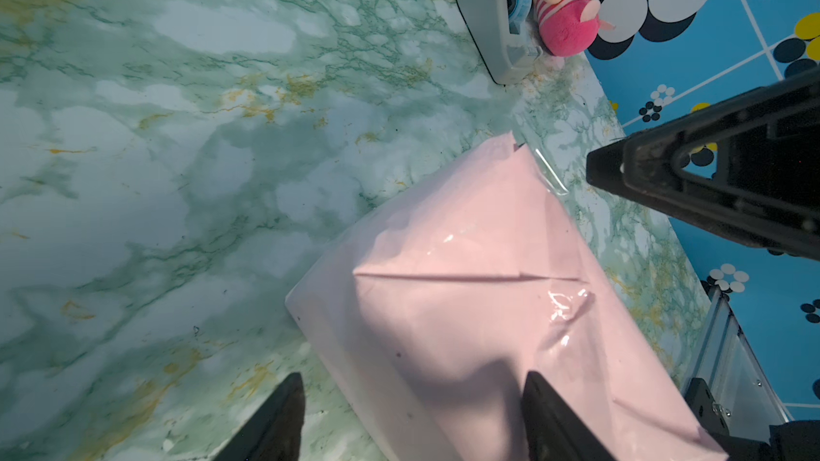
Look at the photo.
Question: how far sideways is the pink paper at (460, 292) from the tool tip
Reply in plain English.
Answer: 14 millimeters right.

Question: What vertical correction in the tool frame aligns the tool tip with the pink paper? Reply in plain English.
Answer: 27 millimeters up relative to the gripper axis.

